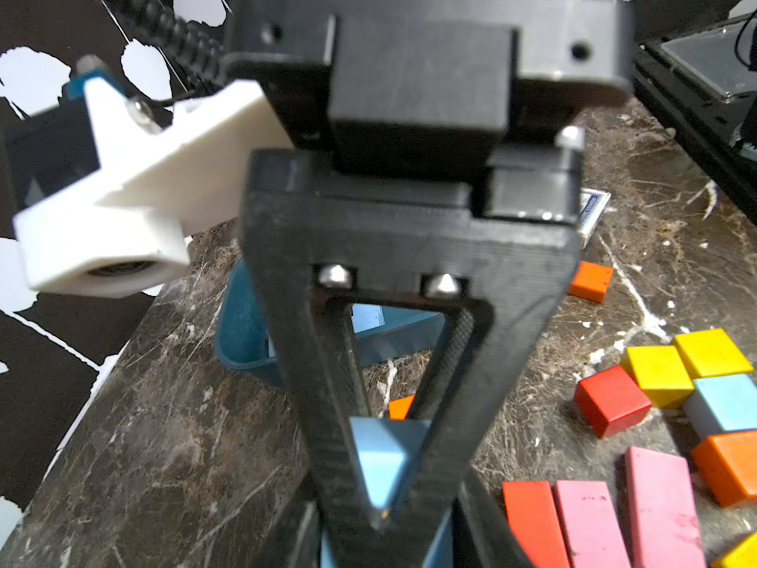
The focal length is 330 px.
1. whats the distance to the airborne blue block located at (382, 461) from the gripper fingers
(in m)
It measures 0.025 m.
